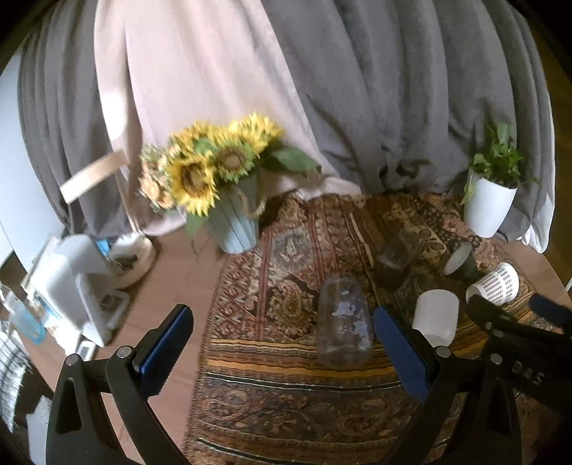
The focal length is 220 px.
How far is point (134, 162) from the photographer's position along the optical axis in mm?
508

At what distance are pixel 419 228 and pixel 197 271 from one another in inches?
20.65

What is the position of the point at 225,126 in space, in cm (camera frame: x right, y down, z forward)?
(-13.2, -26.4, 43.8)

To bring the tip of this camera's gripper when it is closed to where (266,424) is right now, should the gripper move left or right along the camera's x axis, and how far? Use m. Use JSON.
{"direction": "left", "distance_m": 0.020}

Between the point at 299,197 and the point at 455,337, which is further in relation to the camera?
the point at 299,197

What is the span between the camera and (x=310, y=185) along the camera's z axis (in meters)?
0.559

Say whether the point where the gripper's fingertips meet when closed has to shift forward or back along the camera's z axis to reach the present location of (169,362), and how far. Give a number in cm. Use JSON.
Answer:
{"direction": "back", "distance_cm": 5.4}

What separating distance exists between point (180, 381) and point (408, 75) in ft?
2.338

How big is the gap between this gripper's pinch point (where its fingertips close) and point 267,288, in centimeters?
26.0

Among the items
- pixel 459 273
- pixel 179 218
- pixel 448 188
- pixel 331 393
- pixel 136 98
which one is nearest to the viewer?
pixel 331 393

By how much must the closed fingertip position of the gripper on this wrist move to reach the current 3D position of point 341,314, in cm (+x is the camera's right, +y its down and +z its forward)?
(6.9, 5.0, 11.2)

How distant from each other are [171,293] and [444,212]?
2.285ft

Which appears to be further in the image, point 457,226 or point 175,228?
point 175,228

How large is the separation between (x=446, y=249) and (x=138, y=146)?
2.741 feet

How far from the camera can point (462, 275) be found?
0.293m

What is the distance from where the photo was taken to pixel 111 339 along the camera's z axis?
313 millimetres

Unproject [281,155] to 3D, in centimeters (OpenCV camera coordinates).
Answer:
(-0.4, -17.8, 42.2)

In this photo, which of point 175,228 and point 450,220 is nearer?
point 450,220

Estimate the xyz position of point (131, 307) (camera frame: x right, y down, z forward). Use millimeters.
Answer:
(-334, 142, 382)

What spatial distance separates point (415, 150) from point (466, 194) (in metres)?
0.155

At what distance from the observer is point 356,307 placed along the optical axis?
0.250m

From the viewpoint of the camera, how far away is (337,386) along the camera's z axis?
230 millimetres

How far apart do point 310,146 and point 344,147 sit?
9.7 cm

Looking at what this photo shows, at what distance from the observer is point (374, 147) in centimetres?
43.4

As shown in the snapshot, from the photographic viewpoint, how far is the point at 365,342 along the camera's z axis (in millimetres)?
220

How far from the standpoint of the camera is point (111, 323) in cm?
32.7

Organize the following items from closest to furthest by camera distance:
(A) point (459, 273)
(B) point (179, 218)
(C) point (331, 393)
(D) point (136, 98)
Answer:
(C) point (331, 393) < (A) point (459, 273) < (D) point (136, 98) < (B) point (179, 218)
